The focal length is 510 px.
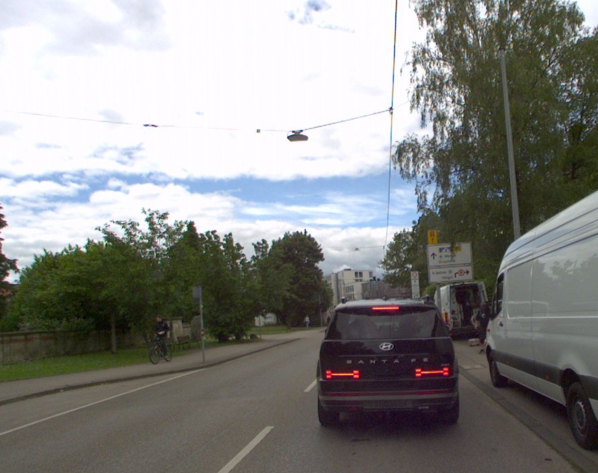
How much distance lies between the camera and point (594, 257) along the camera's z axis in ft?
14.4

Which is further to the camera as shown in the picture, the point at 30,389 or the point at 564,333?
the point at 30,389

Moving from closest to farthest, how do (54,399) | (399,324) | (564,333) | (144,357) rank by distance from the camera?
1. (564,333)
2. (399,324)
3. (54,399)
4. (144,357)

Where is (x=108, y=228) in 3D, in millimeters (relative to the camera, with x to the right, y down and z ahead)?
(-7882, -211, 23630)

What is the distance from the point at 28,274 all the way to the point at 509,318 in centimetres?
3116

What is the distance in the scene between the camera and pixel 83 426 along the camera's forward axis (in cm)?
839

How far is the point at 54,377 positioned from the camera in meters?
16.9

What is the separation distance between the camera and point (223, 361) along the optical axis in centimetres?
2072

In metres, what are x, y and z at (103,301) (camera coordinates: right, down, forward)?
(-9.41, 3.31, 26.88)

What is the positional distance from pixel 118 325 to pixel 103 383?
712 inches

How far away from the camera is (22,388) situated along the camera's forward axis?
14497 millimetres

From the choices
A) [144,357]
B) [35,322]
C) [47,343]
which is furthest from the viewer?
[35,322]

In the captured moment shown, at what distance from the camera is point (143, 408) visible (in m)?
9.59

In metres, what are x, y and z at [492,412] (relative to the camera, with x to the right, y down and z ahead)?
(2.83, 2.50, 6.76)

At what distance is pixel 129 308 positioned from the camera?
2395cm

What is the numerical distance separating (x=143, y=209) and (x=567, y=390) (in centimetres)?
2090

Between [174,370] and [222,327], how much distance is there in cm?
1623

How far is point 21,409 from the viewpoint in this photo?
11390mm

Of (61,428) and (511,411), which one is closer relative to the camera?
(511,411)

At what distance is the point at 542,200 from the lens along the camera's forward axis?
17.0m

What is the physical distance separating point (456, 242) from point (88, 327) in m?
20.1

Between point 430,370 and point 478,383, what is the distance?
4.31 m

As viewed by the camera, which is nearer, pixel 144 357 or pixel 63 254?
pixel 144 357
